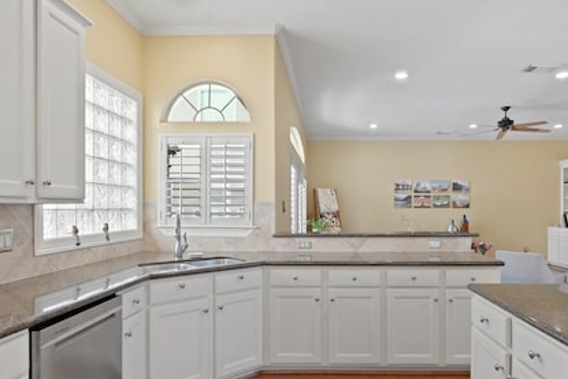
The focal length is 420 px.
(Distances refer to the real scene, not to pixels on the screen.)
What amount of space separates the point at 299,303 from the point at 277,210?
0.96 meters

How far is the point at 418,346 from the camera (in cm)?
321

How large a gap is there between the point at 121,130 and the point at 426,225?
7240mm

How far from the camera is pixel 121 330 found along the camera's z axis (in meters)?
2.30

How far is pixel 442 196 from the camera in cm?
912

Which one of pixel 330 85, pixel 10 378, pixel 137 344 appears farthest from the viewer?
pixel 330 85

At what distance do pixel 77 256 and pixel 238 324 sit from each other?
3.88 ft

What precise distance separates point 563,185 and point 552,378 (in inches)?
353

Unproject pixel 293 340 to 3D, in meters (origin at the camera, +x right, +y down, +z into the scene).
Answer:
(0.08, 1.18, 3.29)

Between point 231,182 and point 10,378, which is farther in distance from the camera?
point 231,182

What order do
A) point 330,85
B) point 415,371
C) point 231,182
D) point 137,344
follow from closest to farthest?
point 137,344, point 415,371, point 231,182, point 330,85

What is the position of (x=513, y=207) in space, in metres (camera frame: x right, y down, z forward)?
(5.07, 0.39, 8.94)

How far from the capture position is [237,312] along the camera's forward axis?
310 cm

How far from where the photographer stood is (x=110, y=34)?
335cm

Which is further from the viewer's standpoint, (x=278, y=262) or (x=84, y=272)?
(x=278, y=262)

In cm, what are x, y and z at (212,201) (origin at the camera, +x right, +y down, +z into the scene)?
(-61, 11, 380)

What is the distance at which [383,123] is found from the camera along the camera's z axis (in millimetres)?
7901

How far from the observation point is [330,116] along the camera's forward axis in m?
7.39

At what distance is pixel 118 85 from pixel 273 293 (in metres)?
2.01

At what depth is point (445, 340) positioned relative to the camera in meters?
3.19

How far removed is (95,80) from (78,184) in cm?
104

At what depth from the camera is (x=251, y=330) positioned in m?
3.19

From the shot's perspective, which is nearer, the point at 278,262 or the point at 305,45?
the point at 278,262
